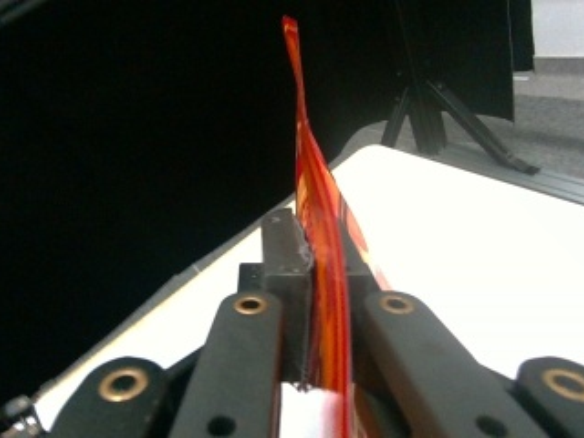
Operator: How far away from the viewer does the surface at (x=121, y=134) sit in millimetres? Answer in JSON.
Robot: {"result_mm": 1066}
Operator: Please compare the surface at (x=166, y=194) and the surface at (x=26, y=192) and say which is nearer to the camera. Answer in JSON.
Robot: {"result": "surface at (x=26, y=192)"}
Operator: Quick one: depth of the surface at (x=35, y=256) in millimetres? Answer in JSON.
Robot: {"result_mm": 1062}
